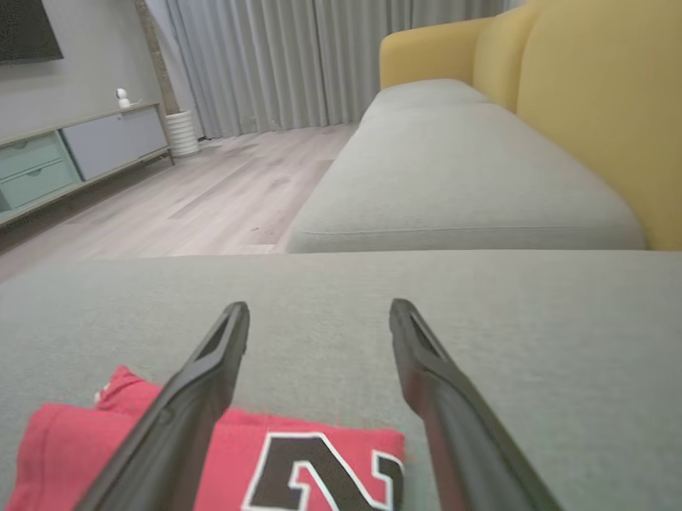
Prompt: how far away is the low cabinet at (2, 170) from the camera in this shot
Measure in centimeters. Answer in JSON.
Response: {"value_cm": 162.8}

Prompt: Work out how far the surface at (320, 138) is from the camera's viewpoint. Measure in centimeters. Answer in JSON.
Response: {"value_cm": 307.9}

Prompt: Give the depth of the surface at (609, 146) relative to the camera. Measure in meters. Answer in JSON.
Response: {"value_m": 0.678}

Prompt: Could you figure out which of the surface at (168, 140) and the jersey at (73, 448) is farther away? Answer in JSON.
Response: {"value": "surface at (168, 140)"}

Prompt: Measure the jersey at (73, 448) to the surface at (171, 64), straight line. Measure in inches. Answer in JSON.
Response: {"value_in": 159.9}

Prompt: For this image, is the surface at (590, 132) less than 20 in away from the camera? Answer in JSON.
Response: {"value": false}

